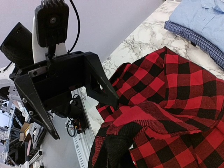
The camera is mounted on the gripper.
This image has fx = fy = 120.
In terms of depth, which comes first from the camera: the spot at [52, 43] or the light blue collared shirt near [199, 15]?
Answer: Looking at the spot at [52, 43] and the light blue collared shirt near [199, 15], the camera sits closer to the spot at [52, 43].
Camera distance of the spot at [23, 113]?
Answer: The spot at [23, 113] appears at a camera distance of 107.3 cm.
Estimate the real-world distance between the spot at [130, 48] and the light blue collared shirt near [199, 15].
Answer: The estimated distance from the light blue collared shirt near [199, 15] to the spot at [130, 48] is 32.9 cm.
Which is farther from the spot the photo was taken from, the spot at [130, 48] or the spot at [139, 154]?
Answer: Of the spot at [130, 48] and the spot at [139, 154], the more remote from the camera is the spot at [130, 48].
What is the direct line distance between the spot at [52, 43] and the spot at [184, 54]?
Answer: The 3D distance between the spot at [52, 43] and the spot at [184, 54] comes to 37.7 cm.
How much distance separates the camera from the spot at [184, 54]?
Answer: The picture puts the spot at [184, 54] at a depth of 33.3 cm.
